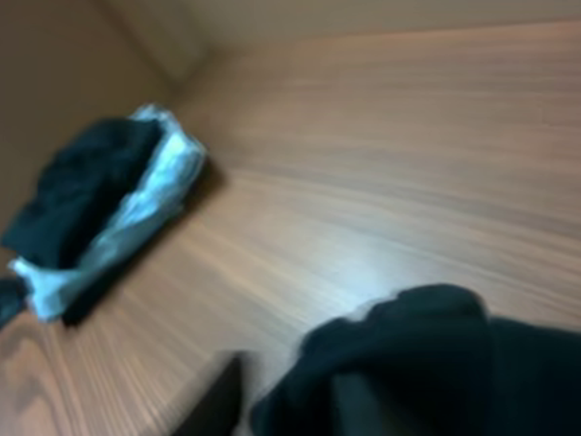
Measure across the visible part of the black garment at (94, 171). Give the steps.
Physical span ~ 22.7 cm
Opposite edges: (27, 259), (134, 120)
Apparent span = sqrt((134 - 27)**2 + (259 - 120)**2) = 175 px
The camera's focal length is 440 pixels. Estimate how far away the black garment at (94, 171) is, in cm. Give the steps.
Depth = focal length * physical span / apparent span = 440 * 22.7 / 175 = 57.1 cm
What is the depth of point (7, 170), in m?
0.771
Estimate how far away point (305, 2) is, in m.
0.618
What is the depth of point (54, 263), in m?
0.528
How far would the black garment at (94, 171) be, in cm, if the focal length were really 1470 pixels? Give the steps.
Depth = focal length * physical span / apparent span = 1470 * 22.7 / 175 = 190.7 cm
